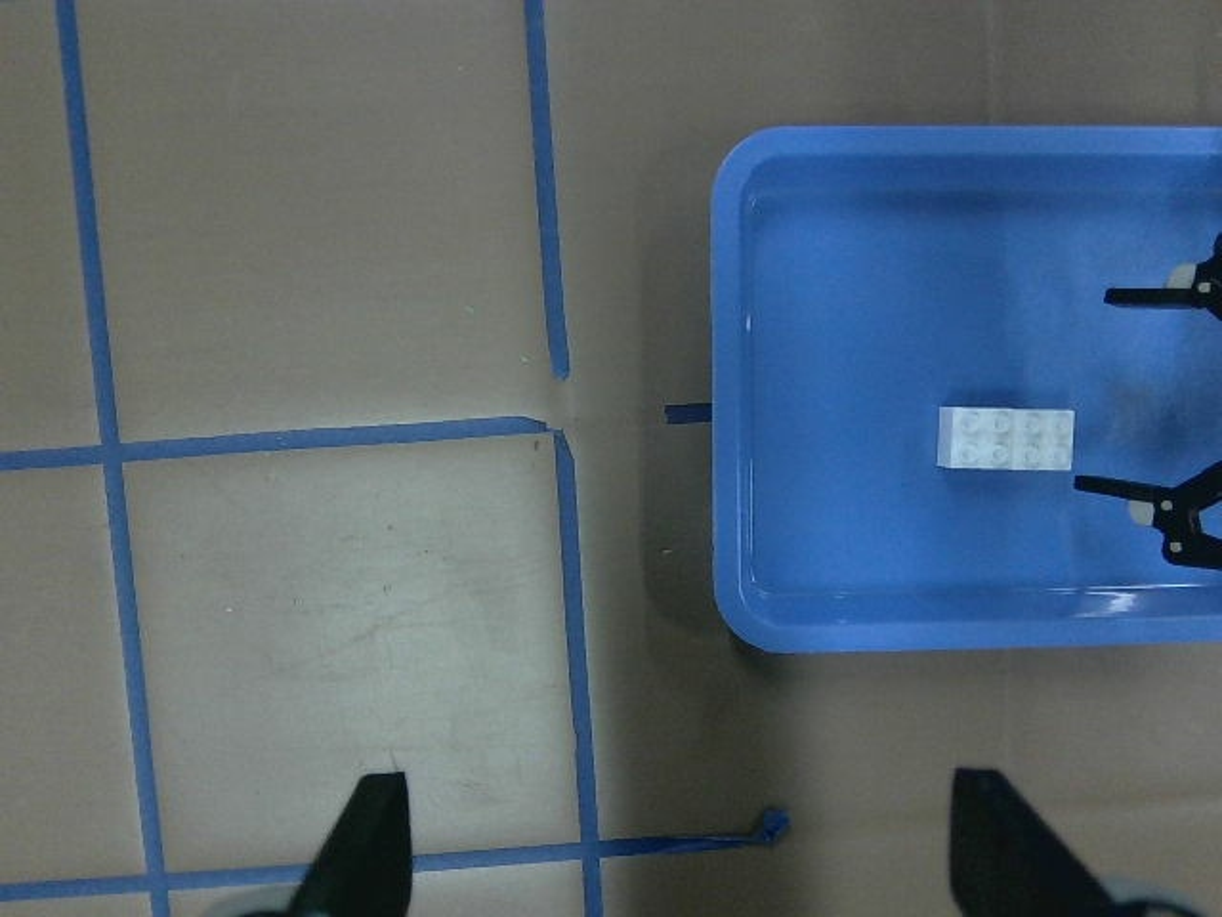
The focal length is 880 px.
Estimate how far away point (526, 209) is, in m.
0.471
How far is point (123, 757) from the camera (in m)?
0.487
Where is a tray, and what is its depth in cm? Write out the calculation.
Location: (905, 272)
Edge pixels: (967, 128), (967, 646)
Size in pixels = 646 - 128 = 518 px
Physical size ≈ 26.4 cm
Depth = focal length * physical size / size in pixels = 880 * 26.4 / 518 = 44.8 cm
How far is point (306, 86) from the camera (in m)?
0.463
